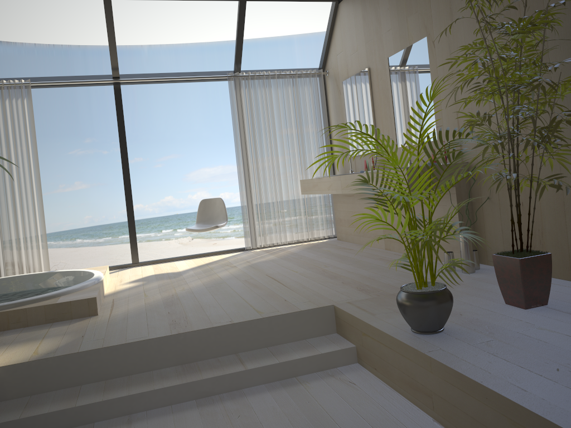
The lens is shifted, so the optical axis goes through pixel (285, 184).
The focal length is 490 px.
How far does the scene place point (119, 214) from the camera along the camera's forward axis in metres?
15.2

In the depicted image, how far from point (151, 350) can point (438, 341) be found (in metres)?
1.49

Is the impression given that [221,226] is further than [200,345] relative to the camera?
Yes

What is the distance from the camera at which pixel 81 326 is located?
307 centimetres

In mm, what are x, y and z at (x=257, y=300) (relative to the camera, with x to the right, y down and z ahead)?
(-183, 773, 3280)

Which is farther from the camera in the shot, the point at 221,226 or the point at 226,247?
the point at 226,247

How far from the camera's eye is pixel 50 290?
14.5 feet

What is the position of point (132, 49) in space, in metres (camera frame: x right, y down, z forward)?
(-4.79, -4.21, 15.44)

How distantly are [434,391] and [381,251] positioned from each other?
281 centimetres

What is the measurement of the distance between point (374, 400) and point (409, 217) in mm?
856

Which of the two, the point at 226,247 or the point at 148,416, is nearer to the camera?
the point at 148,416

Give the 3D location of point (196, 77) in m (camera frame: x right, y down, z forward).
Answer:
(-1.01, -1.22, 5.62)

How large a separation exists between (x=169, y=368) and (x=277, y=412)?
0.73 metres

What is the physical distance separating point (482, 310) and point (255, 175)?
3.63m

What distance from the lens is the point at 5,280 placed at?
4.54 metres

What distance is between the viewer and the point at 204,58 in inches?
627

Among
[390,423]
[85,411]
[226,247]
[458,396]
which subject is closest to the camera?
[458,396]

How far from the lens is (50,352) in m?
2.60

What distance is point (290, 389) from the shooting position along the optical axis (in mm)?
2456

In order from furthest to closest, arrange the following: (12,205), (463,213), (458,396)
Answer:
(12,205) > (463,213) > (458,396)

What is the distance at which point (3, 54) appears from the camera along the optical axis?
45.4 ft

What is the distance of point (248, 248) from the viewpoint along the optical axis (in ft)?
18.9

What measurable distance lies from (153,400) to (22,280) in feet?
9.32
